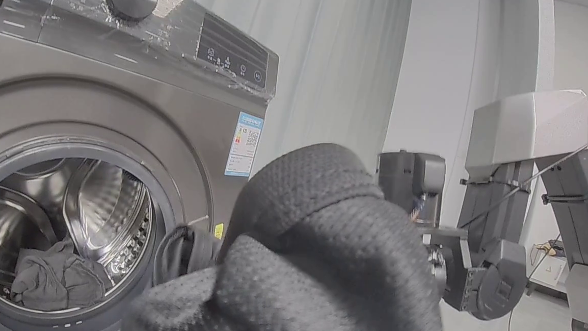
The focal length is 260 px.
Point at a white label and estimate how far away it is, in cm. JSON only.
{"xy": [248, 126], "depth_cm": 46.3}
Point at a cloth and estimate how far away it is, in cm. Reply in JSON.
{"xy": [55, 278], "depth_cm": 34.0}
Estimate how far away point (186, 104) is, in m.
0.352
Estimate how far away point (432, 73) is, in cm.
223.5
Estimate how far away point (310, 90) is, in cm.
131.6
